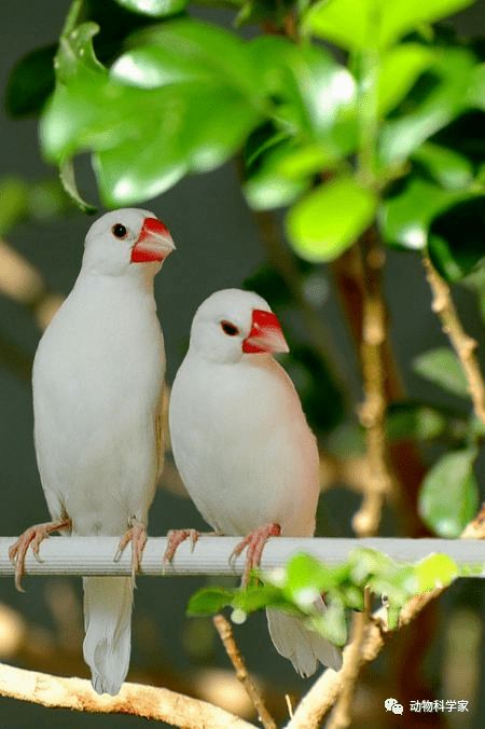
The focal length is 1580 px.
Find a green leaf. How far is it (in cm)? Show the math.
Location: (174, 142)
Endpoints: (100, 188), (243, 99)
Apparent size = √((243 - 100)² + (188 - 99)²) = 168 px
Actual size ≈ 4.6 cm
Depth = focal length × actual size / apparent size = 1580 × 4.6 / 168 = 43.3 cm
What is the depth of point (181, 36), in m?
0.429
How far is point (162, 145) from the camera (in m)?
0.433
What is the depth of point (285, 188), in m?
0.450
